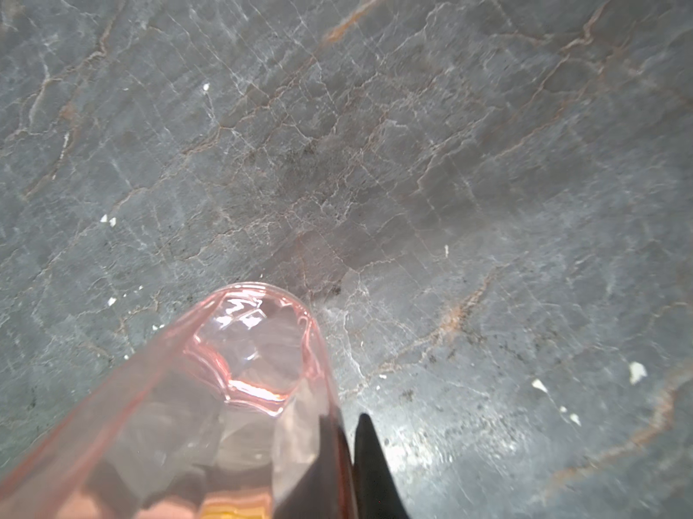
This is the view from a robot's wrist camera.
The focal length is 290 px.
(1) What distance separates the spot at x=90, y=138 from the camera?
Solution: 20.0 centimetres.
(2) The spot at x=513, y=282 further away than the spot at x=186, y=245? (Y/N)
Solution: N.
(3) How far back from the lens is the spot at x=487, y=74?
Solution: 15.7 centimetres.
